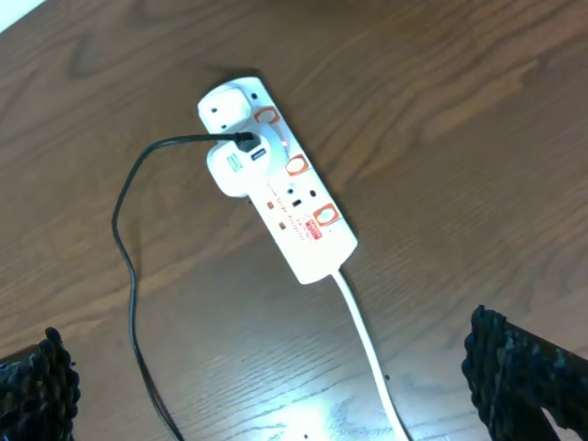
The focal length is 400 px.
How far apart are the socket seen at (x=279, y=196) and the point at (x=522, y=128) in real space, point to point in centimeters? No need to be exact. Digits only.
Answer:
23
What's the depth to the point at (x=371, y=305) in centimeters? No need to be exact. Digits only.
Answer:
39
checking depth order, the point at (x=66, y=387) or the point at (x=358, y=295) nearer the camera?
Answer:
point at (x=66, y=387)
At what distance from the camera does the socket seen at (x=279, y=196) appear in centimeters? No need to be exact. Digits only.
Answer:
37
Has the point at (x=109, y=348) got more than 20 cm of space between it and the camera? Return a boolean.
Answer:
True
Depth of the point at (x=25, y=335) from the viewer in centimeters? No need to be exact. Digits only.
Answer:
42
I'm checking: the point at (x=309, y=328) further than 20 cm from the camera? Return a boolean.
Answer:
True
